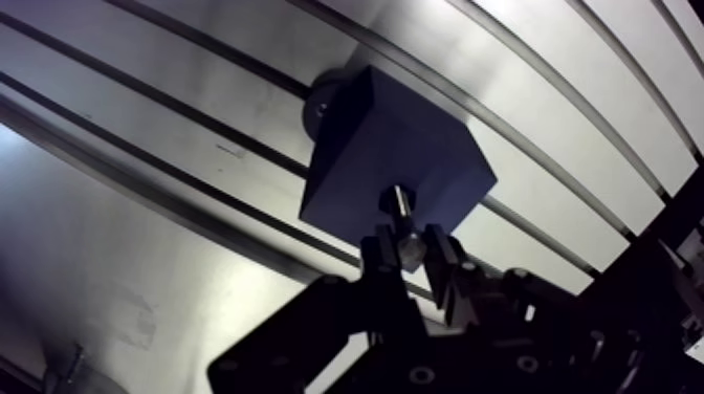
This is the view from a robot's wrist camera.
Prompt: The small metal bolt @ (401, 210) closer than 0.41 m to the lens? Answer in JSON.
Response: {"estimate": true}

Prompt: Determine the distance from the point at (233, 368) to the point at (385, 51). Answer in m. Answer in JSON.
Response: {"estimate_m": 0.200}

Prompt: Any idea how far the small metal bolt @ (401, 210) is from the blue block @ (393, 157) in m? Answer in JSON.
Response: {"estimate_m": 0.025}

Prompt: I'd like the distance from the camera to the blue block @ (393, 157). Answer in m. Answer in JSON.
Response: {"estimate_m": 0.188}

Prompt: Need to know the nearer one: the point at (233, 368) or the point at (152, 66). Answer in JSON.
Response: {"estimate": "point at (233, 368)"}

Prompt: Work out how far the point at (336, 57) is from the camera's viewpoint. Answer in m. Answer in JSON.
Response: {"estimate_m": 0.230}

